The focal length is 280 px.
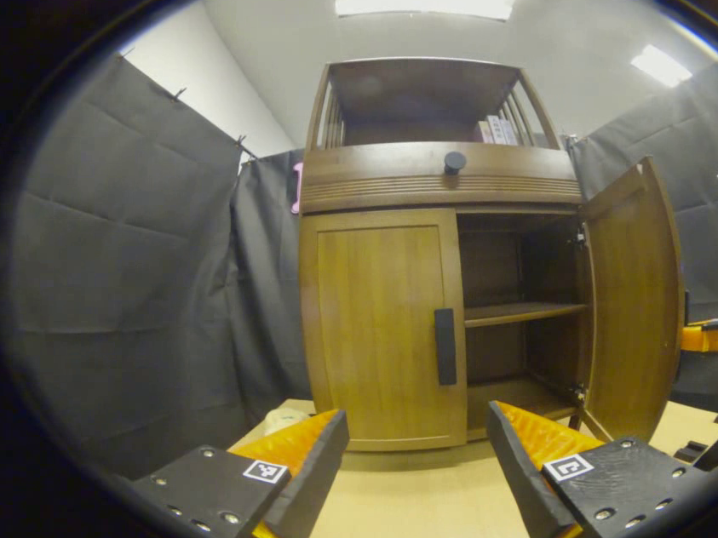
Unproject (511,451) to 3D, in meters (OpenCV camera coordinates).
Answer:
(0.064, 0.096, 0.082)

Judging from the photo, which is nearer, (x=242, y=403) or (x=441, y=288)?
(x=441, y=288)

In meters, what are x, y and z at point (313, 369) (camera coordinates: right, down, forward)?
(-0.087, 0.199, 0.447)

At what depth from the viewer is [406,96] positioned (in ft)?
2.312

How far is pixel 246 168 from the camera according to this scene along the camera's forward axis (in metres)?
1.259

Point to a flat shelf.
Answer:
(523, 311)

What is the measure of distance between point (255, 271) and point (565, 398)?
1173 millimetres

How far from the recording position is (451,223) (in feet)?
1.432

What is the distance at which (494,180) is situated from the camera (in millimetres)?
425

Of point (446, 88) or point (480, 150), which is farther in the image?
point (446, 88)

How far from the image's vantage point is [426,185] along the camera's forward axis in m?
0.446

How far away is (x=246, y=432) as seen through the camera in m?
0.878

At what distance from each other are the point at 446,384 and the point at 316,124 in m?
0.634

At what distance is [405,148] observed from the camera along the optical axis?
1.528ft

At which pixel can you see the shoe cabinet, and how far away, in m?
(441, 300), 0.426 m

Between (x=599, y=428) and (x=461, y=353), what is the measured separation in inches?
14.46

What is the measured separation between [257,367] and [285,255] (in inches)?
21.30

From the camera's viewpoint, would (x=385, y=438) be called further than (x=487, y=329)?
No

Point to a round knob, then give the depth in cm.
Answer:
[455,162], 42.5 cm

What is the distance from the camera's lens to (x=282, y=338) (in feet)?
3.426
